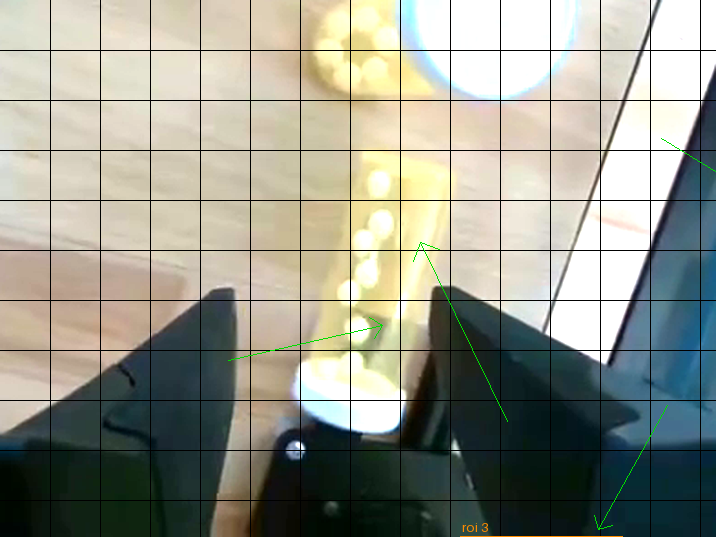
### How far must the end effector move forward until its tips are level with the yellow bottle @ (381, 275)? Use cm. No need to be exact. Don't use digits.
Three centimetres.

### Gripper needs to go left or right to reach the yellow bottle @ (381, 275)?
Right.

